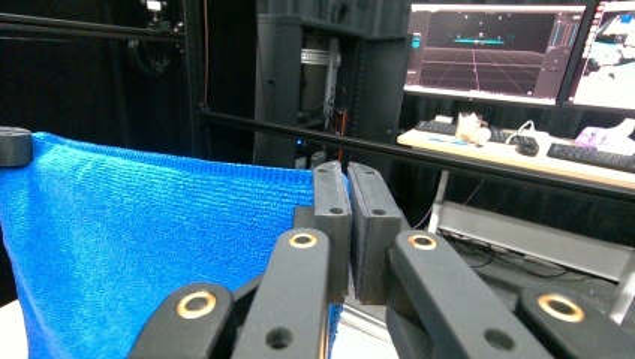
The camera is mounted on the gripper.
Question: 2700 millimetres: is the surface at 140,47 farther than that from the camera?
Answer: No

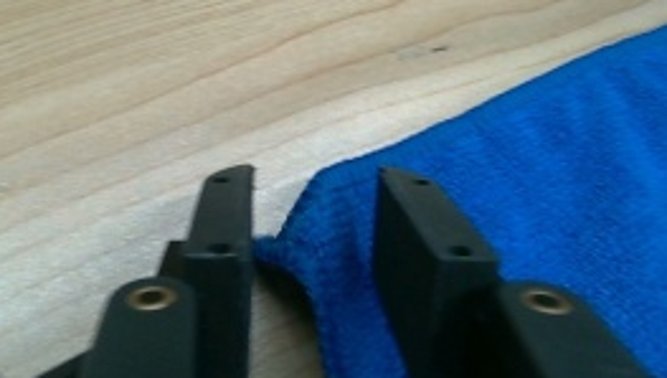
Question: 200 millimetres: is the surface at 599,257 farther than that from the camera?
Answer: No

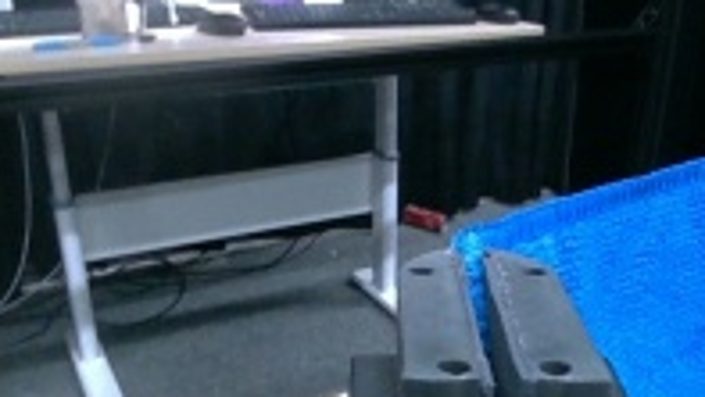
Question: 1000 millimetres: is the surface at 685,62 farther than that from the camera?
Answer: Yes

